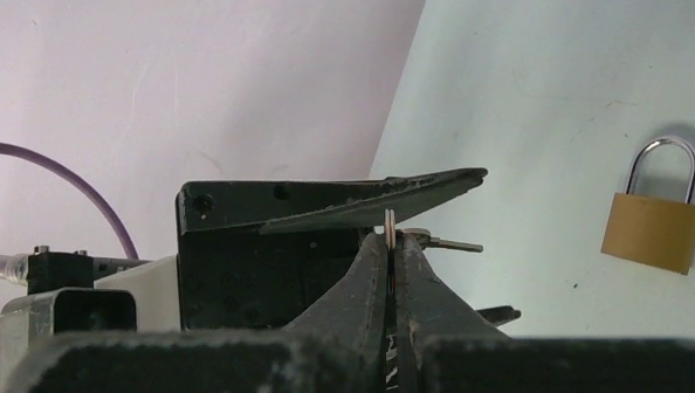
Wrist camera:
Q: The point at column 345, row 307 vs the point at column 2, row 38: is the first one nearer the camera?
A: Yes.
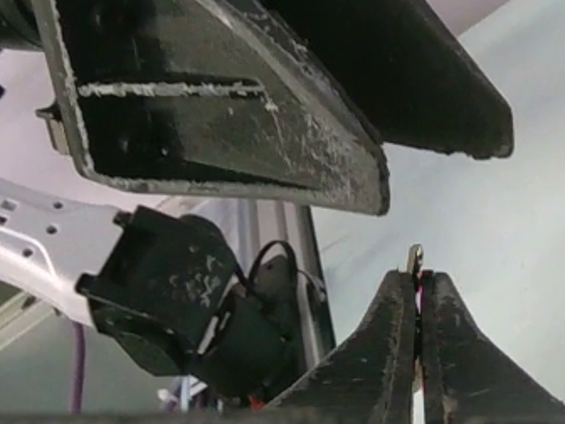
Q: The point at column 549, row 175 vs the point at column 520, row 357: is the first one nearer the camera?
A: No.
